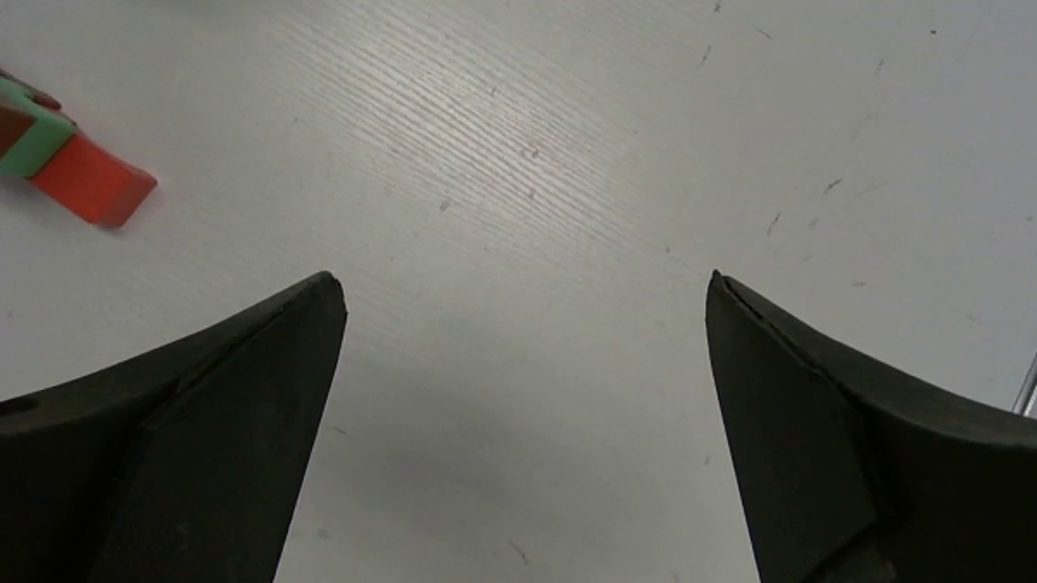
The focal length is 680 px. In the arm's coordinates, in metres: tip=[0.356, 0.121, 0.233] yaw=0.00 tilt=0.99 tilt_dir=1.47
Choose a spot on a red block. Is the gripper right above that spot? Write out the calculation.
Red block: pixel (87, 178)
Spot straight below the gripper: (483, 283)
Error right in the picture: about -0.187 m
Error up in the picture: about 0.048 m
Picture right, in the arm's axes = (cos(yaw), sin(yaw)) = (cos(0.00), sin(0.00)) = (1.000, 0.000)
Picture up, in the arm's axes = (-sin(yaw), cos(yaw)) = (0.000, 1.000)
Move = error right * picture right + error up * picture up = -0.187 * (1.000, 0.000) + 0.048 * (0.000, 1.000) = (-0.187, 0.048) m
New position = tip + move = (0.356, 0.121) + (-0.187, 0.048) = (0.169, 0.169) m
Length of the move = sqrt((-0.187)^2 + 0.048^2) = 0.193 m
Lined up (within 0.02 m)? 0.193 >= 0.02, so no
